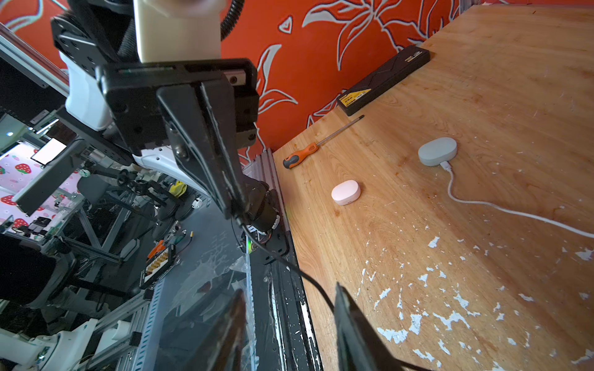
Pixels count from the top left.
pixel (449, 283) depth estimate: 28.5cm
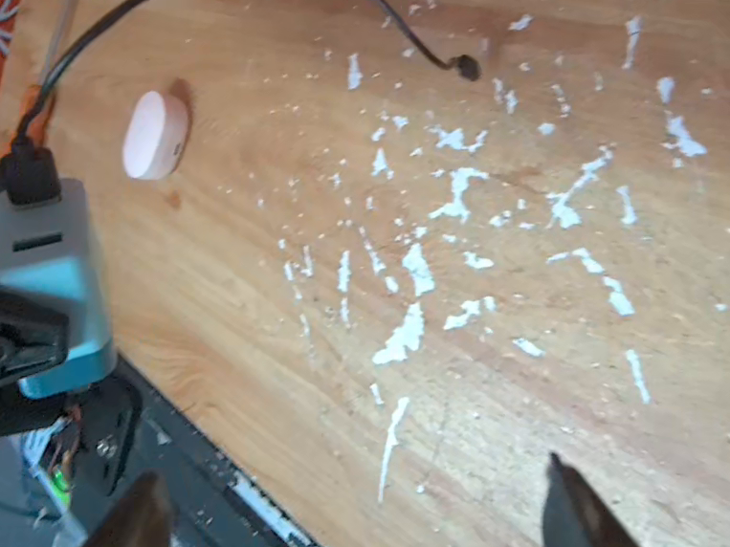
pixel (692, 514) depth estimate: 25.7cm
